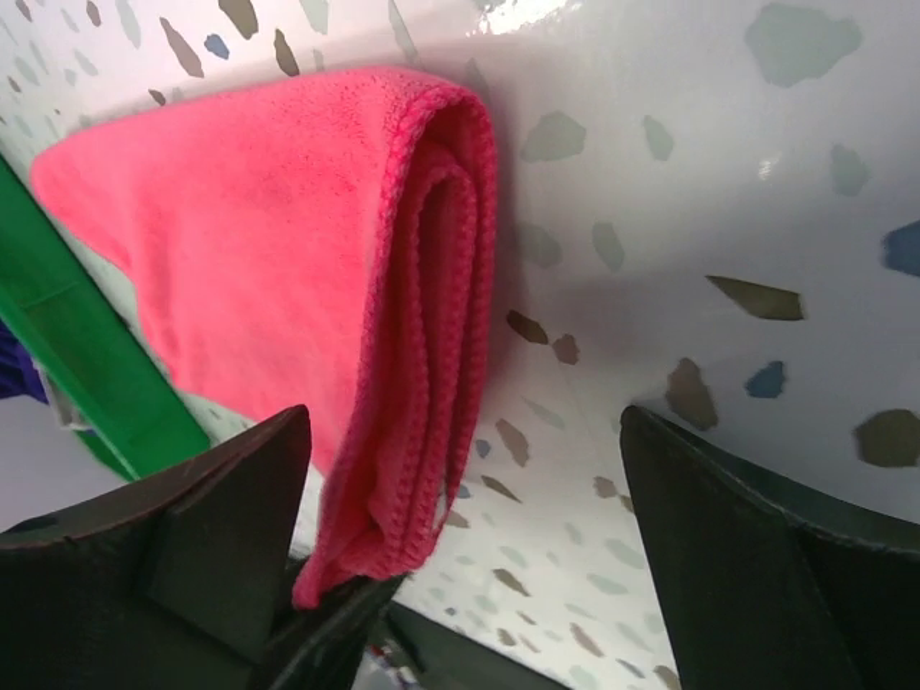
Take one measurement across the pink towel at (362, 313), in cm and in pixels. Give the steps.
Real size ≈ 12.6 cm
Endpoints: (224, 94), (462, 470)
Size in pixels = √((462 - 224)² + (470 - 94)²) = 445 px
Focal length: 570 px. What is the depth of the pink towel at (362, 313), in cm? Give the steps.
Depth = focal length × real size / size in pixels = 570 × 12.6 / 445 = 16.1 cm
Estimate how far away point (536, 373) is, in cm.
16.4
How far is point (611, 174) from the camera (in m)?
0.114
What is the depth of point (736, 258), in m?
0.108
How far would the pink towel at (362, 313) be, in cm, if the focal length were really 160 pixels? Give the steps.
Depth = focal length × real size / size in pixels = 160 × 12.6 / 445 = 4.5 cm
